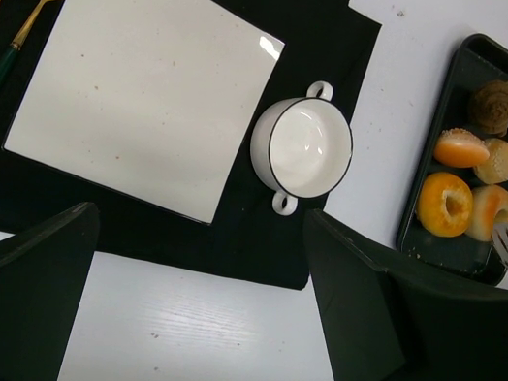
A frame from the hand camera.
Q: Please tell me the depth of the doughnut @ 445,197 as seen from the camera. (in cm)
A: 51.3 cm
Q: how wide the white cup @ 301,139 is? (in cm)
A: 11.2 cm
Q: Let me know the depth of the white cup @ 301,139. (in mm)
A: 435 mm
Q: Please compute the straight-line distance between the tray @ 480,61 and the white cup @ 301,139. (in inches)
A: 13.2 in
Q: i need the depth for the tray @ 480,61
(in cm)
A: 55.1 cm
